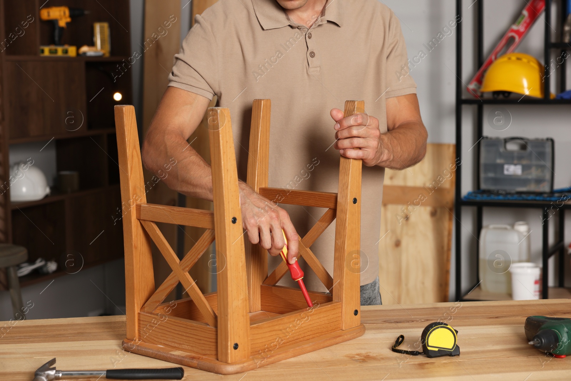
- the plastic storage case at column 516, row 164 real width (meters): 0.31
- the screwdriver at column 295, row 272 depth (meters): 1.77
- depth reading for the plastic storage case at column 516, row 164 (meters): 3.65
